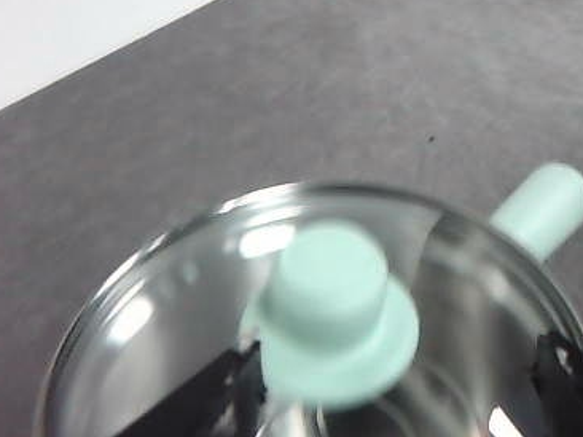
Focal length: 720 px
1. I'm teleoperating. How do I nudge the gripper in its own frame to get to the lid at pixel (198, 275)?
6.8 centimeters to the left / 4.2 centimeters down / 11.1 centimeters forward
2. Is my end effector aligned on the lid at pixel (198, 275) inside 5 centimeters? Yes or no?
No
